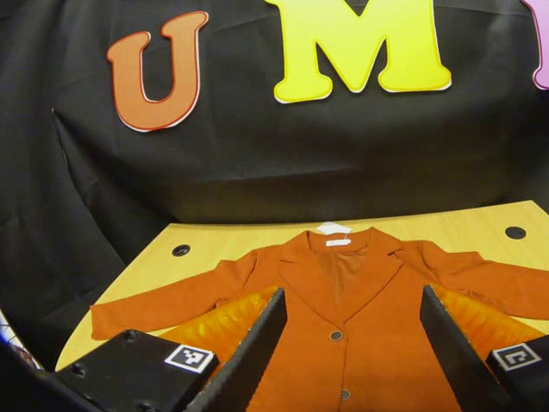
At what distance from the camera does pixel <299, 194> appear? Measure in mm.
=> 643 millimetres.
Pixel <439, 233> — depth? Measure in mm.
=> 534 millimetres.
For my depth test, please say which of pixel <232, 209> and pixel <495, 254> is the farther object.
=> Pixel <232, 209>.
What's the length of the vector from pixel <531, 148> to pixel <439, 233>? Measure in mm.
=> 328 millimetres.
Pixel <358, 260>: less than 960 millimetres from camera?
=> Yes.
